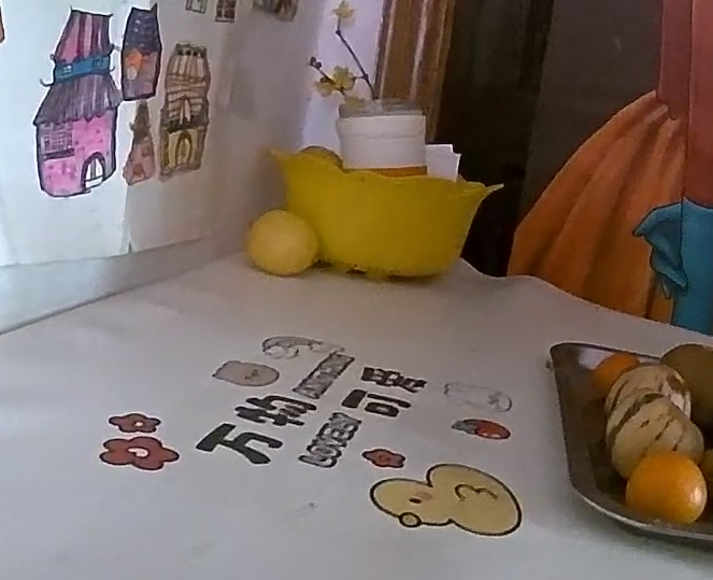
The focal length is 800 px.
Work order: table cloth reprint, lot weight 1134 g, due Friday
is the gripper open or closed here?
Can't tell, no gripper in view
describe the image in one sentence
A table with a white printed cloth holds a yellow bowl with a white container in it, a round yellow fruit beside the bowl, and a dark tray of fruit on the right, with colorful drawings of houses on the wall behind.
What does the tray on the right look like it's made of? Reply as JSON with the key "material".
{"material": "metal"}
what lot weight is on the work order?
1134 g
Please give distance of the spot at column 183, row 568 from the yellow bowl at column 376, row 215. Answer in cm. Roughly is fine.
49 centimetres.
